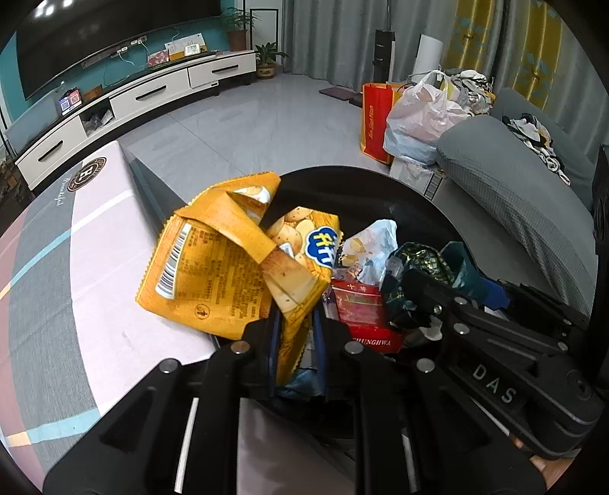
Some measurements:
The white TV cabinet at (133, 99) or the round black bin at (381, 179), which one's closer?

the round black bin

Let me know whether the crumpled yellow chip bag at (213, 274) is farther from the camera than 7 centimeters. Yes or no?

yes

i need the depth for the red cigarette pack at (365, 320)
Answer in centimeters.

15.8 centimeters

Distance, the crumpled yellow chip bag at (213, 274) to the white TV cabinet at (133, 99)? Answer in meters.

1.746 meters

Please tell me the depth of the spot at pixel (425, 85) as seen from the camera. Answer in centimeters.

65.0 centimeters

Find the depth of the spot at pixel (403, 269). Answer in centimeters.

14.8 centimeters

